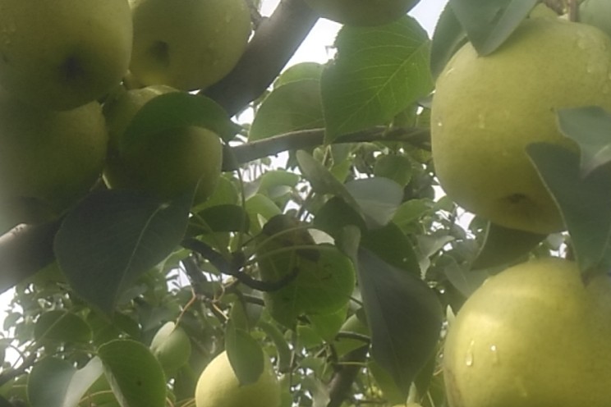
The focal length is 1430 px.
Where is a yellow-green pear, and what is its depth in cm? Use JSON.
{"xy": [546, 369], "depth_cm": 56.7}
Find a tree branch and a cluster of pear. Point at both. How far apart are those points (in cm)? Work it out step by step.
Tree branch: at (265, 54), depth ≈ 73.4 cm
Cluster of pear: at (532, 116), depth ≈ 56.5 cm
Gap across the image ≈ 14.2 cm
Depth gap = 73.4 − 56.5 = 16.9 cm
Distance = √(gap across the image² + depth gap²) = √(14.2² + 16.9²) = 22.1 cm
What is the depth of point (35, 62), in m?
0.625
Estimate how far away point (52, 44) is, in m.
0.617
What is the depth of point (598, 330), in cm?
57.0
